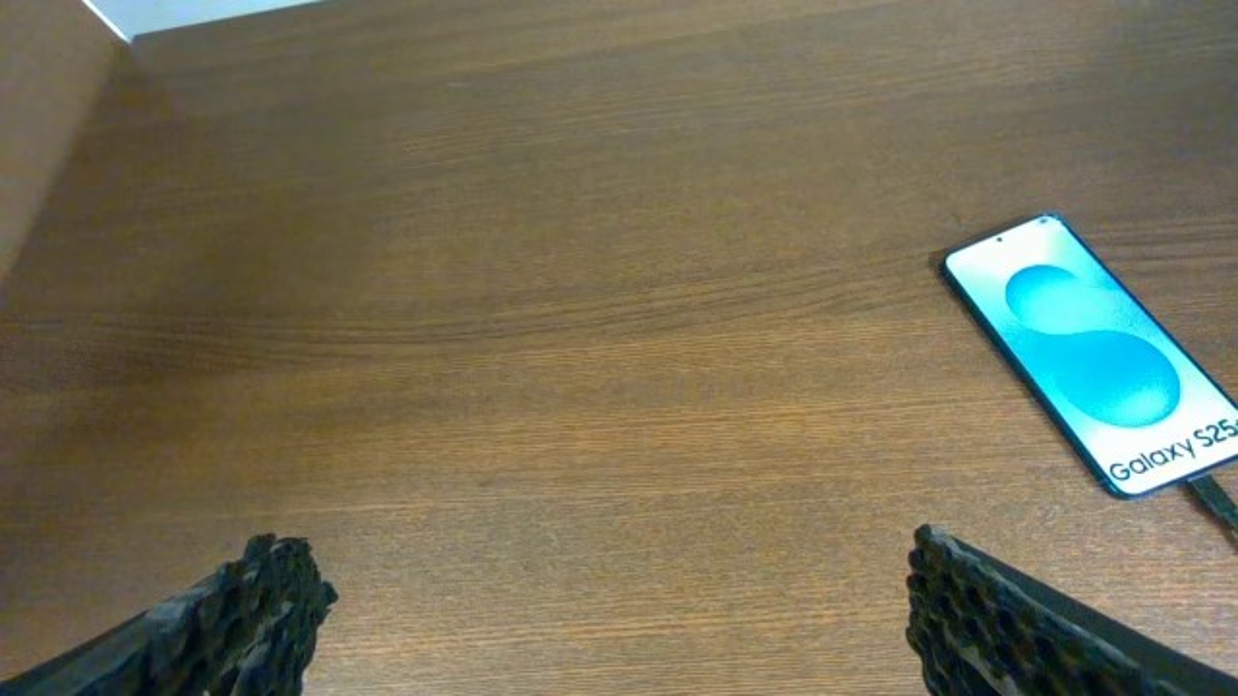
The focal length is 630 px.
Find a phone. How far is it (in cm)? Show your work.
Position in the image: (1136, 405)
Endpoints: (995, 235), (1194, 474)
Size in the image = sqrt((1194 - 995)**2 + (474 - 235)**2) = 311 px
Real size ~ 15.7 cm
Distance from the camera = focal length * real size / size in the image = 630 * 15.7 / 311 = 31.8 cm
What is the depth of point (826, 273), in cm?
39.1
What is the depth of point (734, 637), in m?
0.309
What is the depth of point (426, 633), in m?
0.334
